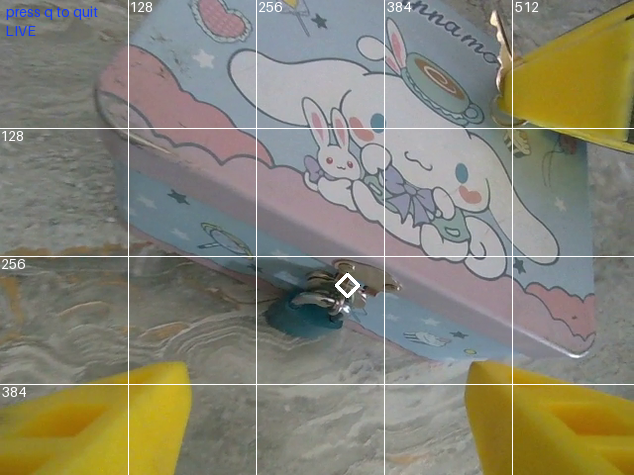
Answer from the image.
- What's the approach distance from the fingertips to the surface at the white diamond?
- 1.5 inches
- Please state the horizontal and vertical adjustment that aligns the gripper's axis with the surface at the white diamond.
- 0.3 inches to the right, 0.1 inches up
